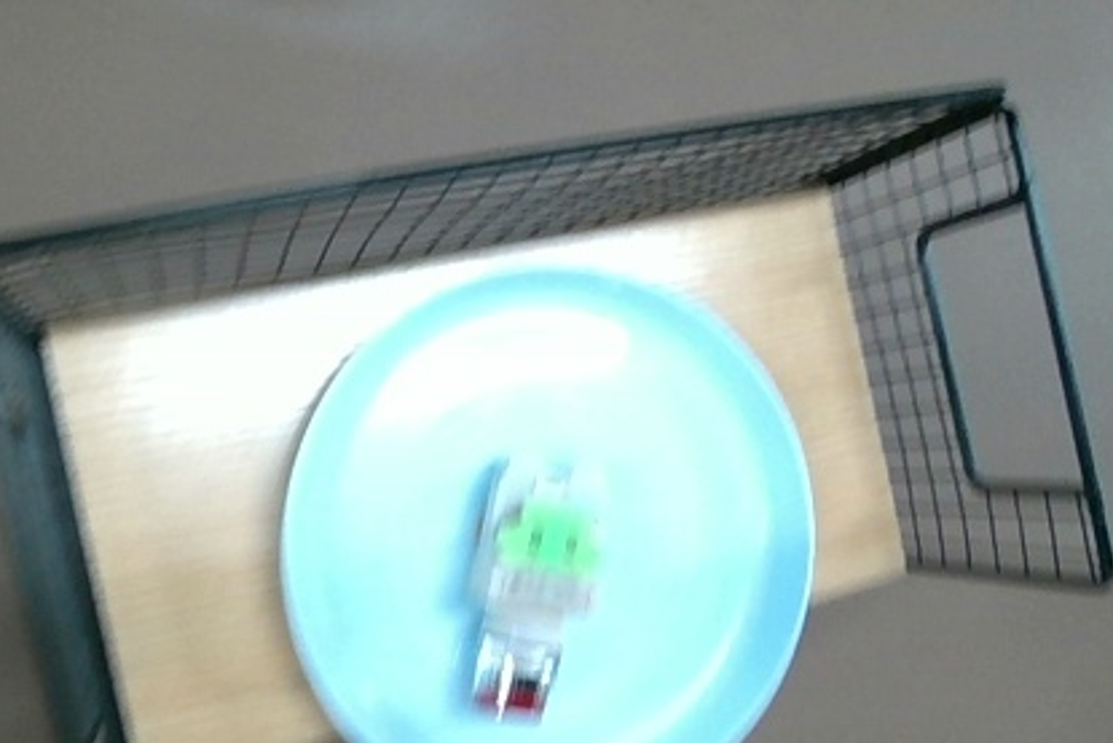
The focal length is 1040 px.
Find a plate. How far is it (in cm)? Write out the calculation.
Pixel: (543, 363)
Edge pixels: (282, 552), (811, 552)
Size in pixels = 811 − 282 = 529 px
True size ≈ 18.6 cm
Depth = focal length × true size ÷ size in pixels = 1040 × 18.6 ÷ 529 = 36.6 cm
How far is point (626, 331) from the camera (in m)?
0.368
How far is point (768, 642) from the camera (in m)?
0.366
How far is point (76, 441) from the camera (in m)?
0.327
